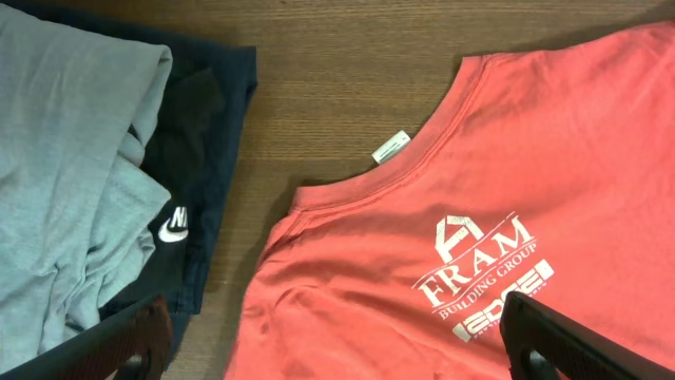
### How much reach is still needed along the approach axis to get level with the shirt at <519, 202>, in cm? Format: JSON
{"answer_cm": 17.7}

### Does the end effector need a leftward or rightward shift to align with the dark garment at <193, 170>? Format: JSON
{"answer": "left"}

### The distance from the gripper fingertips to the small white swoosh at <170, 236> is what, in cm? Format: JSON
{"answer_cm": 18.1}

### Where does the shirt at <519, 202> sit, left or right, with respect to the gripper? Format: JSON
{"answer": "right"}

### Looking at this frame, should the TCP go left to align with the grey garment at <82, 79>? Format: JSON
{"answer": true}

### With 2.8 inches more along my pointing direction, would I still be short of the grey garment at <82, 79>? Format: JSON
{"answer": true}

